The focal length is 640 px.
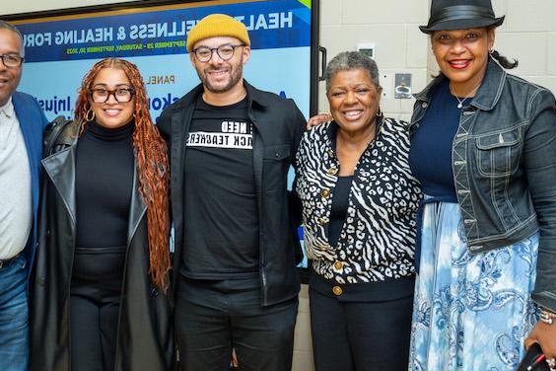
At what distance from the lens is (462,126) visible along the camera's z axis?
70.4 inches

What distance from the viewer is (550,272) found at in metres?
1.67

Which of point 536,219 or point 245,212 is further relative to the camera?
point 245,212

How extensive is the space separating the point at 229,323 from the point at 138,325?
0.31 meters

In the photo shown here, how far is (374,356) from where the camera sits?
200 centimetres

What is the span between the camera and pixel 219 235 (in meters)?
2.21

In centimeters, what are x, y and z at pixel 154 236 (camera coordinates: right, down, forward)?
(-43, 18, 222)

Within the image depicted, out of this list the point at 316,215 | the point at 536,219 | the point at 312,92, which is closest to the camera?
the point at 536,219

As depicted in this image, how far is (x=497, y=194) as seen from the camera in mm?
1739

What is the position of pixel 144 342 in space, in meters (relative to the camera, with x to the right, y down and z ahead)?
(-0.46, 0.55, 2.21)

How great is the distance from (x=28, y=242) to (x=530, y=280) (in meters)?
1.64

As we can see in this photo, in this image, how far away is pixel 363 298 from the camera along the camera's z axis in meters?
1.99

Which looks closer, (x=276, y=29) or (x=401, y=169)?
(x=401, y=169)

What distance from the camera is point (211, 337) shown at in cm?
224

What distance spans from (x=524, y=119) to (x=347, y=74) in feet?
1.91

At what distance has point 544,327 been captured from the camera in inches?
65.8

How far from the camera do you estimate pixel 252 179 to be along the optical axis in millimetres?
2221

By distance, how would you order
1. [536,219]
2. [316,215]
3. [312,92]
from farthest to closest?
[312,92] > [316,215] > [536,219]

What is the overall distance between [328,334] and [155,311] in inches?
24.7

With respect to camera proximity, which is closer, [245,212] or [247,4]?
[245,212]

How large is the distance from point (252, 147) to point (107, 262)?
640 millimetres

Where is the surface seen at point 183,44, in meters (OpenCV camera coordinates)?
(-0.52, -0.78, 3.50)

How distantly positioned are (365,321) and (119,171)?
97 cm
